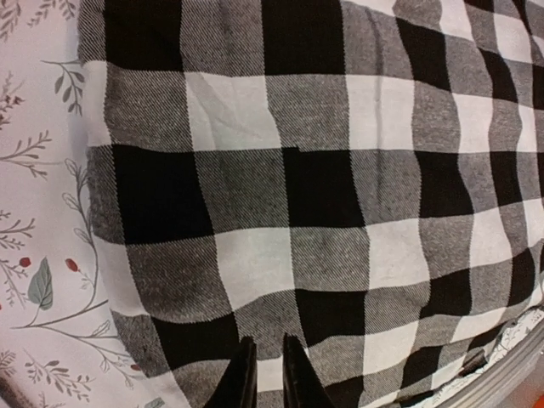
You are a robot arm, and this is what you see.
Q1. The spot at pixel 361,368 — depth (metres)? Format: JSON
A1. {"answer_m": 0.167}

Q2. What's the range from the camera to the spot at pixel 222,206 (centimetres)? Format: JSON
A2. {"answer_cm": 13.1}

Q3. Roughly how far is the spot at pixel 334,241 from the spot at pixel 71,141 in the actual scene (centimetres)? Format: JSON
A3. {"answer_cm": 13.6}

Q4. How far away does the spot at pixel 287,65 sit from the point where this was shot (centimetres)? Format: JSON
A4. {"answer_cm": 12.5}

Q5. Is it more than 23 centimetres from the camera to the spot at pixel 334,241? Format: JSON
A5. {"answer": false}

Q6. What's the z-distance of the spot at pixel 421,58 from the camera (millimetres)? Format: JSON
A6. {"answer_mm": 137}

